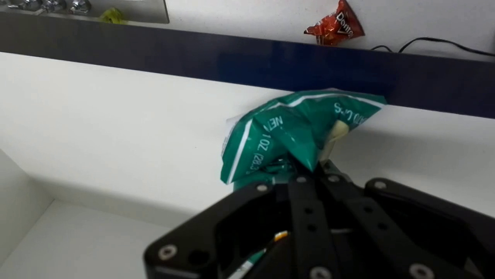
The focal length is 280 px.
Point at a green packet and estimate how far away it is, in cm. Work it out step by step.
Pixel: (284, 129)
Edges: (287, 95), (313, 170)
Apparent size = sqrt((313 - 287)**2 + (170 - 95)**2) = 79 px
Physical size ~ 4.1 cm
Distance from the camera = focal length * physical size / apparent size = 280 * 4.1 / 79 = 14.5 cm
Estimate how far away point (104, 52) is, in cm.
24.9
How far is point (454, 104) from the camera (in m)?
0.19
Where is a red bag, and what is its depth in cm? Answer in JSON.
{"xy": [337, 28], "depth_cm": 76.8}
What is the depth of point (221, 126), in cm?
25.0
